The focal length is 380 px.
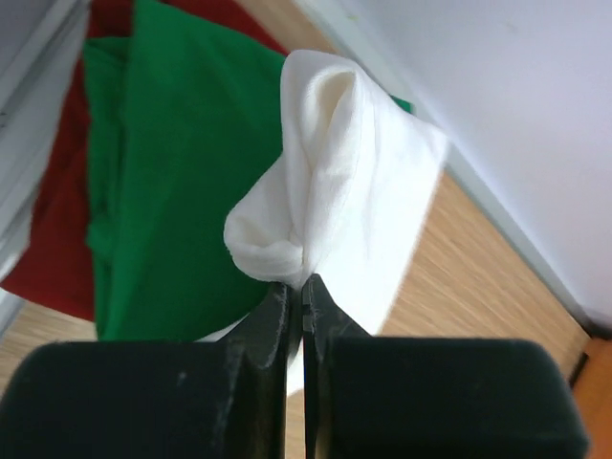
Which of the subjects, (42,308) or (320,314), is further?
(42,308)

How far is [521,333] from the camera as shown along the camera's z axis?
1.990 ft

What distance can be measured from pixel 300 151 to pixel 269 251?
0.037 m

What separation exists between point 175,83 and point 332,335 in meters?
0.195

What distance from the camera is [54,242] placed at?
0.227 metres

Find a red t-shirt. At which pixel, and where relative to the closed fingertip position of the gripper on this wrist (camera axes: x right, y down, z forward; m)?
(57, 220), offset (-0.148, -0.025, 0.076)

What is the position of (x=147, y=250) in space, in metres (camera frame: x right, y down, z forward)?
(-0.098, 0.011, 0.230)

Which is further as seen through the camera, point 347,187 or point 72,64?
point 72,64

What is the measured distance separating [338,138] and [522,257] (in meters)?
0.541

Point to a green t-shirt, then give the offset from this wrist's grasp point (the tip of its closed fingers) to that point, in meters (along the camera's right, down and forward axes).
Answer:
(163, 143), offset (-0.084, -0.071, 0.077)

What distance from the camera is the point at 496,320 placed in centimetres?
55.5

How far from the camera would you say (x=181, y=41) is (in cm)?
21.7

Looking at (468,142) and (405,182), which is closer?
(405,182)

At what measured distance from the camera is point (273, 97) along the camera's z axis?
0.255m

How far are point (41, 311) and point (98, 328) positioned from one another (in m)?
0.047

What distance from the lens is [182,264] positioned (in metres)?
0.240

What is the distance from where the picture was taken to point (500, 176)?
1.426ft

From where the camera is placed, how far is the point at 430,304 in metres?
0.463

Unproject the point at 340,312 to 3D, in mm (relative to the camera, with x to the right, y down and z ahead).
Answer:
(9, 21, 99)
